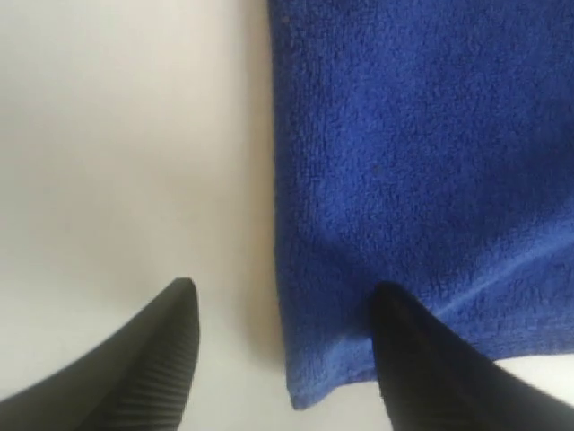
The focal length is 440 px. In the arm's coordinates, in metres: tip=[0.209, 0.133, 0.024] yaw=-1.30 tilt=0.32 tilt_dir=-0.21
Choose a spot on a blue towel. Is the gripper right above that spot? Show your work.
Blue towel: at (425, 111)
Spot straight below the gripper: (279, 304)
Error right in the image ≈ 0.044 m
Error up in the image ≈ 0.057 m
Image right, in the arm's axes = (cos(yaw), sin(yaw)) = (cos(-1.30), sin(-1.30)) = (0.267, -0.964)
Image up, in the arm's axes = (-sin(yaw), cos(yaw)) = (0.964, 0.267)
Move = error right * image right + error up * image up = 0.044 * (0.267, -0.964) + 0.057 * (0.964, 0.267) = (0.067, -0.027) m
New position = tip + move = (0.209, 0.133) + (0.067, -0.027) = (0.276, 0.106) m
Length of the move = sqrt(0.067^2 + (-0.027)^2) = 0.072 m
Lined up (within 0.02 m)? 0.072 >= 0.02, so no
